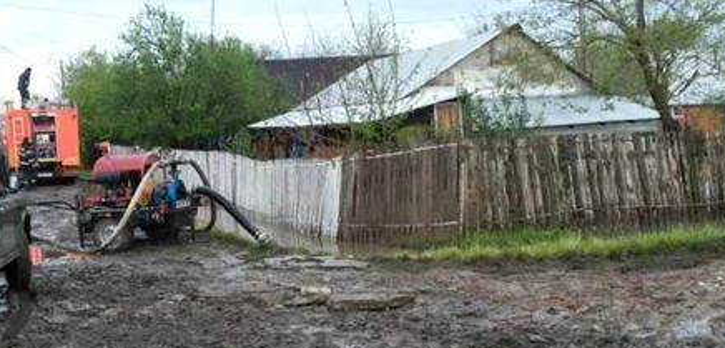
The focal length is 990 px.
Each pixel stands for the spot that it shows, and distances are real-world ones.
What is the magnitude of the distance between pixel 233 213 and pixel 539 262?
224 inches

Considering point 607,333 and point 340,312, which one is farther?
point 340,312

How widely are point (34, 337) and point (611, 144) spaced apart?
9.29 meters

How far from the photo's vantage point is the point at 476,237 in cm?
1416

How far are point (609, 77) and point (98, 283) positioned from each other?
11.0m

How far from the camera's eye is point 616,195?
49.4ft

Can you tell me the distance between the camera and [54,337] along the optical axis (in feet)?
29.4

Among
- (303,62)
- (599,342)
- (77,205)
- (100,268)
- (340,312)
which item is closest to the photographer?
(599,342)

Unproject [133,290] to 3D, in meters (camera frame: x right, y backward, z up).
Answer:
(-2.68, -11.61, -1.36)

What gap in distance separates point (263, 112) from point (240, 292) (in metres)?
26.7

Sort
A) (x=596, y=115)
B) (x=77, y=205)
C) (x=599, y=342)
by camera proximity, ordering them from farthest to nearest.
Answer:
(x=596, y=115)
(x=77, y=205)
(x=599, y=342)

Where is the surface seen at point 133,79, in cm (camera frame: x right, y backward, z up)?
(-818, -3568, 339)

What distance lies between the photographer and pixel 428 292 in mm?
10728

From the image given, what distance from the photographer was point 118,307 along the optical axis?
10.5 m

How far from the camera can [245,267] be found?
538 inches

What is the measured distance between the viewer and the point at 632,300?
967 centimetres

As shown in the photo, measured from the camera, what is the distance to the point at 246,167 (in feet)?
68.3

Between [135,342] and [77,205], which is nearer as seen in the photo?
[135,342]

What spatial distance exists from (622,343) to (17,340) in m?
5.23

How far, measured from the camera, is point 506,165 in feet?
47.2

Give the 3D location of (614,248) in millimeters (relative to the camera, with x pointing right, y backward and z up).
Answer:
(3231, -12712, -960)

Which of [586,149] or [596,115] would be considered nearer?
[586,149]

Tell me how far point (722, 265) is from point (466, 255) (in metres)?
3.25
